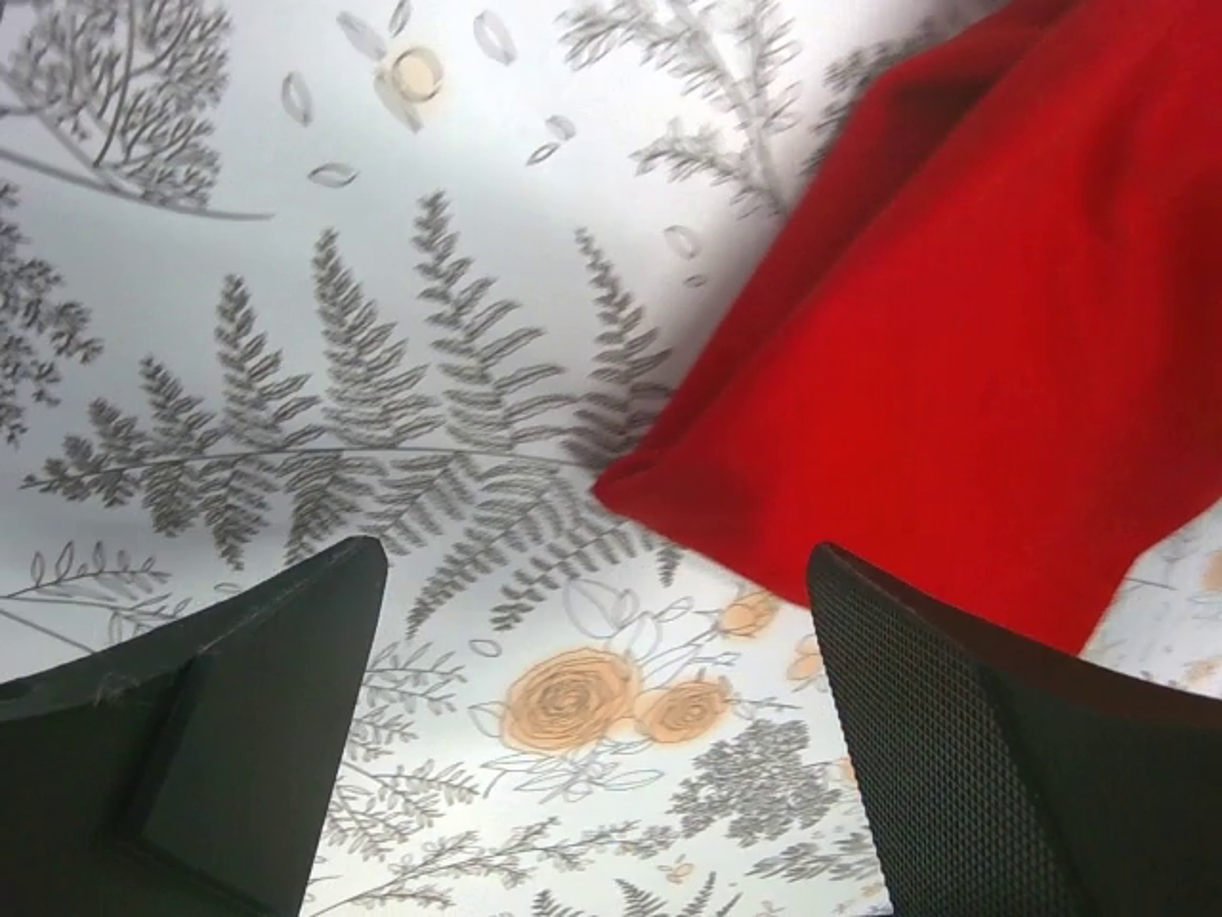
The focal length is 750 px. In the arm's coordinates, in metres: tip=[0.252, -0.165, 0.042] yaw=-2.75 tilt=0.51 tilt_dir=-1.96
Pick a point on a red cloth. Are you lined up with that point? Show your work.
Red cloth: at (961, 381)
Where the gripper would land: (547, 489)
Gap right in the image: about 0.100 m
Gap up in the image: about 0.018 m
Image right, in the arm's axes = (cos(yaw), sin(yaw)) = (cos(-2.75), sin(-2.75)) = (-0.924, -0.382)
Image up, in the arm's axes = (-sin(yaw), cos(yaw)) = (0.382, -0.924)
Move = gap right * image right + gap up * image up = 0.100 * (-0.924, -0.382) + 0.018 * (0.382, -0.924) = (-0.086, -0.055) m
Target = tip + move = (0.252, -0.165) + (-0.086, -0.055) = (0.166, -0.220) m
Distance to move = sqrt((-0.086)^2 + (-0.055)^2) = 0.102 m
Lined up (within 0.02 m)? 0.102 >= 0.02, so no
